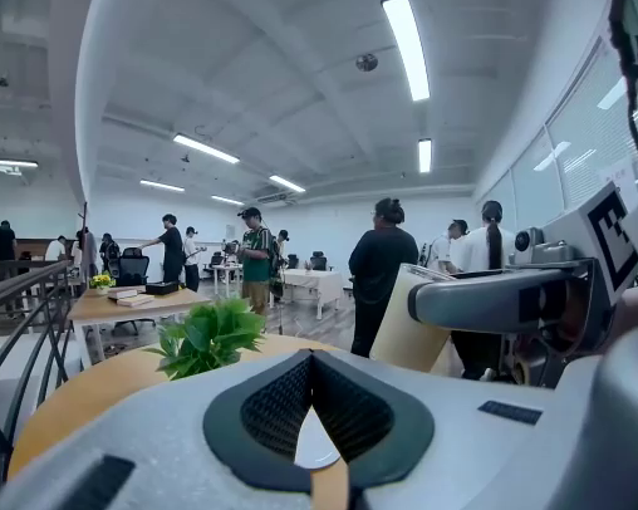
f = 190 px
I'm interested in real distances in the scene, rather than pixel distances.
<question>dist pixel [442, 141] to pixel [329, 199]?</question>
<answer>3.31 m</answer>
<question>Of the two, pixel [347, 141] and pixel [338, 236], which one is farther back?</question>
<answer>pixel [338, 236]</answer>
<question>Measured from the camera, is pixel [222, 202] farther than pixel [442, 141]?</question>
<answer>yes</answer>
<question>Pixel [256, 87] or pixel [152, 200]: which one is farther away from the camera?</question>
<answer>pixel [152, 200]</answer>
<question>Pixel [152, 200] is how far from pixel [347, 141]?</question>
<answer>5.52 m</answer>
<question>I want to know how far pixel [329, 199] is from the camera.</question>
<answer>5.55 m</answer>
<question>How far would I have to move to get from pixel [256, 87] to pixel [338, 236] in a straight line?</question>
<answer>4.08 m</answer>
